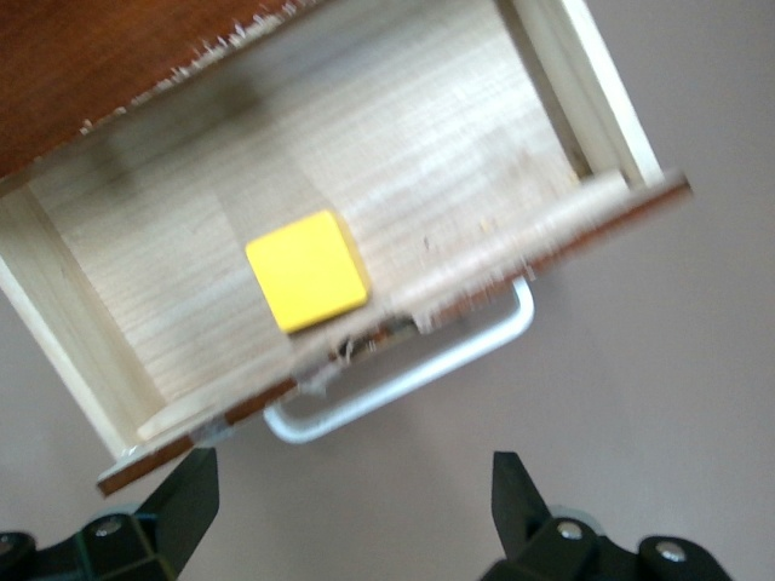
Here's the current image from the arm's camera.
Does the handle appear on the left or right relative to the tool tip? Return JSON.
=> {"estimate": "right"}
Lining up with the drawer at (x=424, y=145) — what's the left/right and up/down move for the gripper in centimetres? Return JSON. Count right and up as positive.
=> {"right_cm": 3.2, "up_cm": 13.2}
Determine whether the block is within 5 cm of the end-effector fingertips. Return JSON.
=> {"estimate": false}
